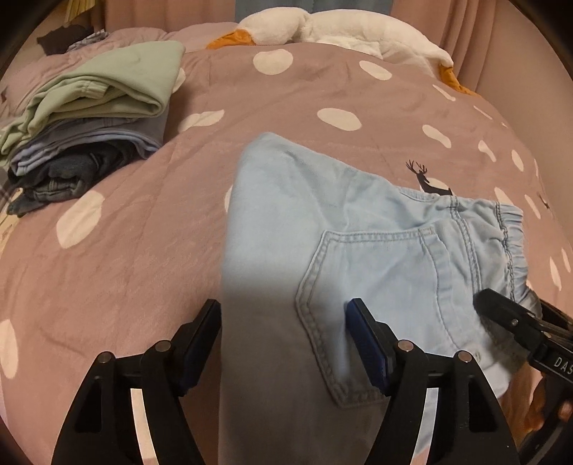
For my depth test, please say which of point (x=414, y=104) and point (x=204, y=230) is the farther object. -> Point (x=414, y=104).
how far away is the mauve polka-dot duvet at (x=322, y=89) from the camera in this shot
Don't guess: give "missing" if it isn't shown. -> Around 0.291 metres.
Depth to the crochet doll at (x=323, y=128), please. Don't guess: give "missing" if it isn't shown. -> missing
